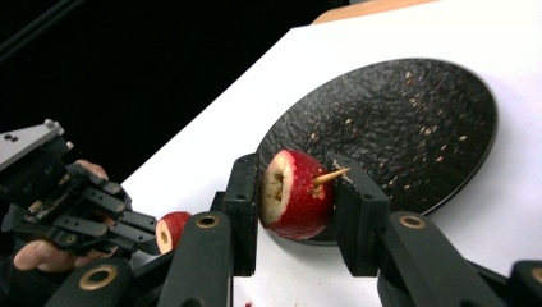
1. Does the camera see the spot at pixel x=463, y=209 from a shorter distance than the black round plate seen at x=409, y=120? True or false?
True.
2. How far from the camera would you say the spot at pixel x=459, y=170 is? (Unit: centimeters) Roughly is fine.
It's roughly 17 cm from the lens.
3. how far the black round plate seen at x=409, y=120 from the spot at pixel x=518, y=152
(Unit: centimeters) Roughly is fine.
Roughly 7 cm in a straight line.
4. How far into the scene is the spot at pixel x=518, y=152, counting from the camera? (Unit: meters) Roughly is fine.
Estimated at 0.17 m.
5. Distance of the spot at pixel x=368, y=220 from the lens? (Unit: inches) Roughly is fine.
I'd say 3 in.
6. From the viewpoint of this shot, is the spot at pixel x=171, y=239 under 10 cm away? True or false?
False.
